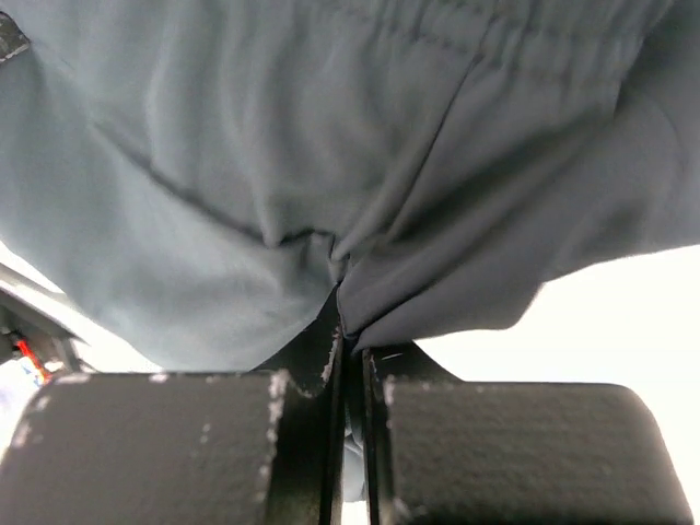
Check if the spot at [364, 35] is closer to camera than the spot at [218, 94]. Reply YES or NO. YES
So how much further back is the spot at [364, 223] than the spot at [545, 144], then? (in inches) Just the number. 1
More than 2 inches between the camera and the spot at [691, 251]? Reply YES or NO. YES
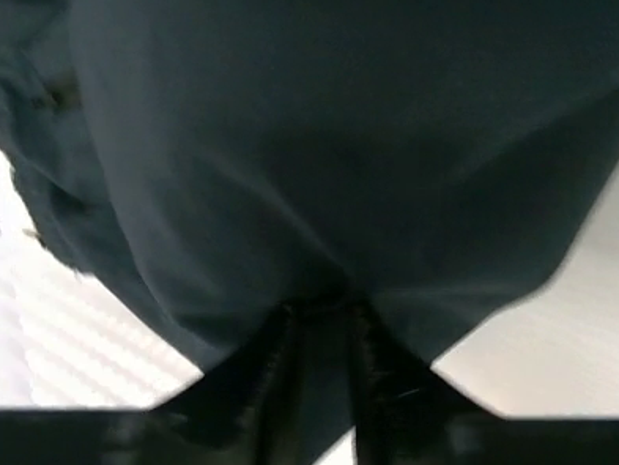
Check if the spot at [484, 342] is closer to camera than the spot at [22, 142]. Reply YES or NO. YES
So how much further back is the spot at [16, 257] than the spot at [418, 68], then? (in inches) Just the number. 13
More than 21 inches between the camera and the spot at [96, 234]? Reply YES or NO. NO
